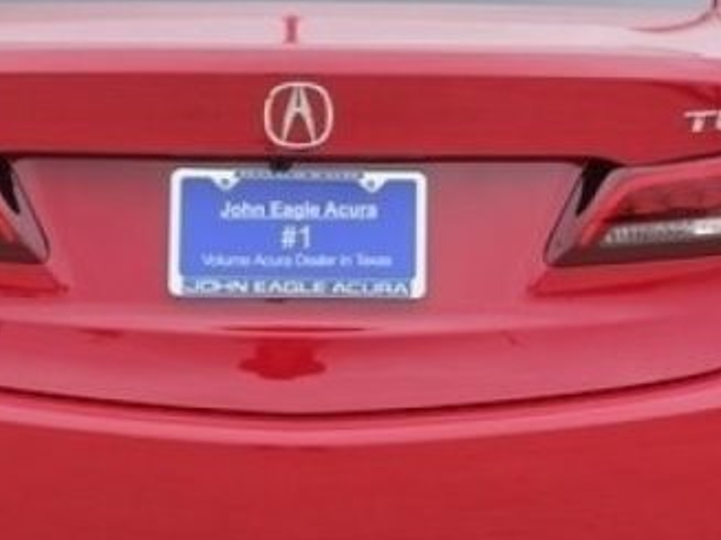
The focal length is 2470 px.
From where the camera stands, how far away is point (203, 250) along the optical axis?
327 cm

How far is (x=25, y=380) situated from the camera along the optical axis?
3.25 meters

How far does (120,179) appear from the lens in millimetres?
3279

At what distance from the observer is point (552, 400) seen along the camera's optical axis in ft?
10.8

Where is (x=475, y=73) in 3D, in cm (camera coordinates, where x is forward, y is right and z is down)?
(330, 15, -26)

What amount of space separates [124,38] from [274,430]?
0.59m

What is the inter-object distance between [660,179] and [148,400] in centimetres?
75

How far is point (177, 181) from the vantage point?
3.27m

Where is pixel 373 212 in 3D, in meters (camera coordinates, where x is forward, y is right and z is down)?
(3.27, 0.02, -0.08)

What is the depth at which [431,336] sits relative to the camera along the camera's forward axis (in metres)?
3.28

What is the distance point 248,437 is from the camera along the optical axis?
3.21 m

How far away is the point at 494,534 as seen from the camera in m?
3.26

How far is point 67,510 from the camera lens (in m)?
3.24

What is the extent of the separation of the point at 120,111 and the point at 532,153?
1.81 ft

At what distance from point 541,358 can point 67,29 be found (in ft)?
2.64

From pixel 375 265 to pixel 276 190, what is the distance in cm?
16

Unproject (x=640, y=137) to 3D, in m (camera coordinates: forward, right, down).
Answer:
(3.32, 0.37, -0.18)

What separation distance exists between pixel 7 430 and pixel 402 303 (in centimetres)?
55
